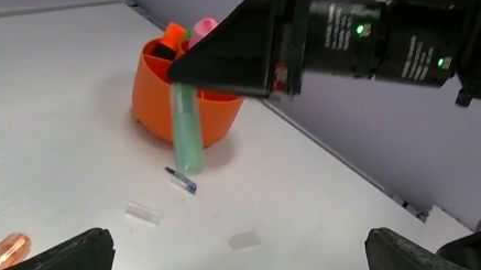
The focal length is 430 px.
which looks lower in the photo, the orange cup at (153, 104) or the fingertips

The fingertips are lower in the photo.

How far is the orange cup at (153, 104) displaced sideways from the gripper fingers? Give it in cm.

12.2 centimetres left.

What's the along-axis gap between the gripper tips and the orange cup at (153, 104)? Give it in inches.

Around 13.7 inches to go.

